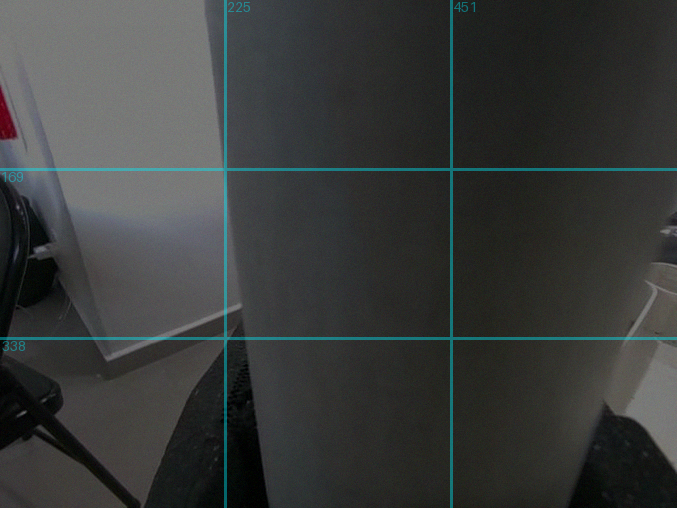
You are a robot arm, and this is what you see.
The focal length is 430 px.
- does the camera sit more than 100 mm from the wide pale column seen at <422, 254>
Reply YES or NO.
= NO.
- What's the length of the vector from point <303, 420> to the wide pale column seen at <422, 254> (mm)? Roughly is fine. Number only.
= 32
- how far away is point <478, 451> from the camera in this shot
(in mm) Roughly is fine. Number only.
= 62
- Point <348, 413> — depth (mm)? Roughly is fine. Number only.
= 62
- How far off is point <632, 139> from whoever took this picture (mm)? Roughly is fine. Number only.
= 51
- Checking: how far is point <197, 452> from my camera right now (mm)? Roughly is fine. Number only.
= 63
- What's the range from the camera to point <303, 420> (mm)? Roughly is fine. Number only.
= 65
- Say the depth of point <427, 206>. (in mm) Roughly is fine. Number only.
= 52
